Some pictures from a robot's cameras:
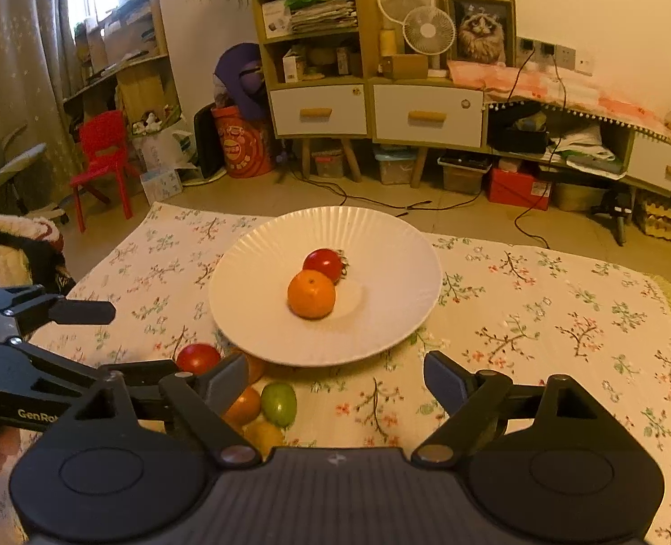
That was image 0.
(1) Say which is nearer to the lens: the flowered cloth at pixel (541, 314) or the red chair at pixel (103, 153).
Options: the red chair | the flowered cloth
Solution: the flowered cloth
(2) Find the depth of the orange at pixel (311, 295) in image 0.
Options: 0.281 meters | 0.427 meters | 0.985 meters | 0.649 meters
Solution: 0.281 meters
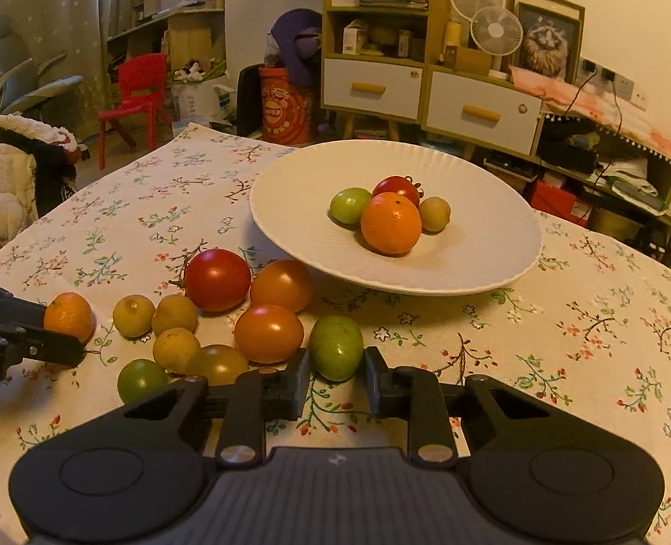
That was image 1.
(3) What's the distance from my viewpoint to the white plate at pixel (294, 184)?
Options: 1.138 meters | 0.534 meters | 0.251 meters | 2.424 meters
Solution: 0.251 meters
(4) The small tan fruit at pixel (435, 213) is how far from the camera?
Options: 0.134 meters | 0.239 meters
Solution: 0.239 meters
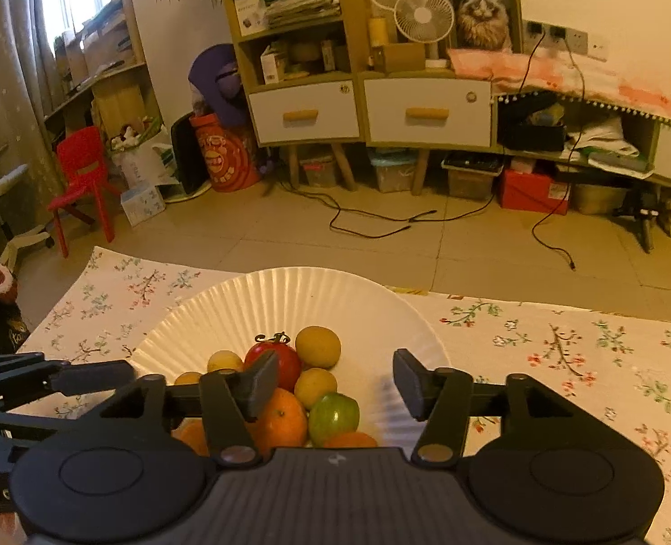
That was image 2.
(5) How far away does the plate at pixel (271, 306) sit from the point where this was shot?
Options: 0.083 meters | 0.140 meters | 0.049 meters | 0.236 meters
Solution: 0.236 meters
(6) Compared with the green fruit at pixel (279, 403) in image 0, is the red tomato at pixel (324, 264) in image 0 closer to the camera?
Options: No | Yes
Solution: No
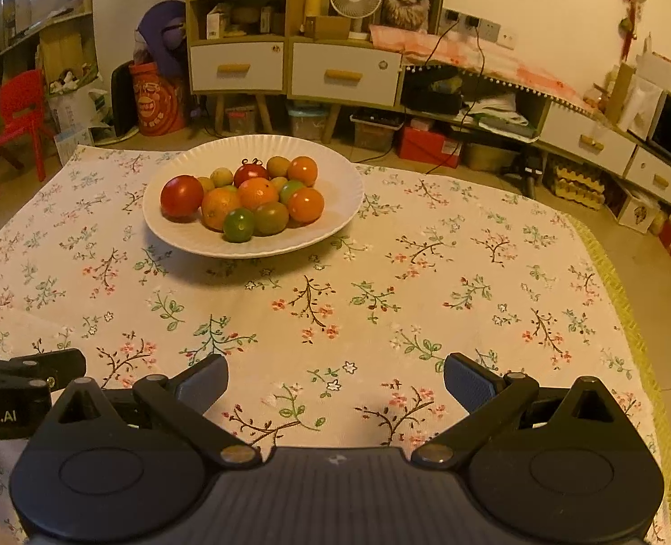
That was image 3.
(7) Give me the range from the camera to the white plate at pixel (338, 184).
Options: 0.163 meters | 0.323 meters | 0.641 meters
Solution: 0.323 meters
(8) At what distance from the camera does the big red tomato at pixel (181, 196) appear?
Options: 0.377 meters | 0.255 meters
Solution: 0.255 meters
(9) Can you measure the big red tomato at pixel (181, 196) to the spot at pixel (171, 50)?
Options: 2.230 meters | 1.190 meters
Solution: 1.190 meters
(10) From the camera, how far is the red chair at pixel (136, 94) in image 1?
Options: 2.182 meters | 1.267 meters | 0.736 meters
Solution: 1.267 meters
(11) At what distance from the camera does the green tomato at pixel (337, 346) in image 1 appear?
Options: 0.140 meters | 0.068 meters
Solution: 0.140 meters
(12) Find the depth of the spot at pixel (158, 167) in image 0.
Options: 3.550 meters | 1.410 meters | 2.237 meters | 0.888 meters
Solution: 1.410 meters
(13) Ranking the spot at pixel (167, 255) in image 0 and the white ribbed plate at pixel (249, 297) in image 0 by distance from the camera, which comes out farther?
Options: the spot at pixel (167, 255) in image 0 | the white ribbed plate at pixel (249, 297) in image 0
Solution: the spot at pixel (167, 255) in image 0
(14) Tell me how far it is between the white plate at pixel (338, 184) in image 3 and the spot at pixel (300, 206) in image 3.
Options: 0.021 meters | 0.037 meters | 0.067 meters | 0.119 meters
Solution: 0.067 meters
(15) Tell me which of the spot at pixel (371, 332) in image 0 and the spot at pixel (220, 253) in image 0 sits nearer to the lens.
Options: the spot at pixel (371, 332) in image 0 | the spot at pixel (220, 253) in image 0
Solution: the spot at pixel (371, 332) in image 0
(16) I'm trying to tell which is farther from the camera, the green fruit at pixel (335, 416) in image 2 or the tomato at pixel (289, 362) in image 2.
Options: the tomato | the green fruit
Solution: the tomato
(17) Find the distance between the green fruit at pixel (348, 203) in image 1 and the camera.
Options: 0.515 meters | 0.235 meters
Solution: 0.235 meters
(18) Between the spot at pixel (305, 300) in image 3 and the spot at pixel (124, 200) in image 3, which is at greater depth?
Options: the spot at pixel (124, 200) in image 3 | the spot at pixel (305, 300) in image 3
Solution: the spot at pixel (124, 200) in image 3
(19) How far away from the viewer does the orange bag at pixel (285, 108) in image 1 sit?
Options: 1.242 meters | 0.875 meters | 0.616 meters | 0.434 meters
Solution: 1.242 meters
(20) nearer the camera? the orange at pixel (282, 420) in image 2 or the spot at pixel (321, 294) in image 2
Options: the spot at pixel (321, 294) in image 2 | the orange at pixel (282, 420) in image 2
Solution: the orange at pixel (282, 420) in image 2
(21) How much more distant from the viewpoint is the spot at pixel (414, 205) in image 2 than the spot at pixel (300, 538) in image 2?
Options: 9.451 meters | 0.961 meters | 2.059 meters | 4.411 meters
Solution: 0.961 meters
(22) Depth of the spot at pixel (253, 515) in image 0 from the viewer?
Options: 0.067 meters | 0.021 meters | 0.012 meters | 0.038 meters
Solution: 0.038 meters
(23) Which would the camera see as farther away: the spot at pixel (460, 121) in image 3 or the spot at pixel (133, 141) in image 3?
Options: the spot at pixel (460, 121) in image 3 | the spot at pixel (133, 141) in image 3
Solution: the spot at pixel (133, 141) in image 3
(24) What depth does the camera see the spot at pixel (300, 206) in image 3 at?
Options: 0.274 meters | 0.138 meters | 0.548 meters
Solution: 0.274 meters
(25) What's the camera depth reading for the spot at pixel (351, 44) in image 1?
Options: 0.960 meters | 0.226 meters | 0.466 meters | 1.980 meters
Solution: 0.960 meters
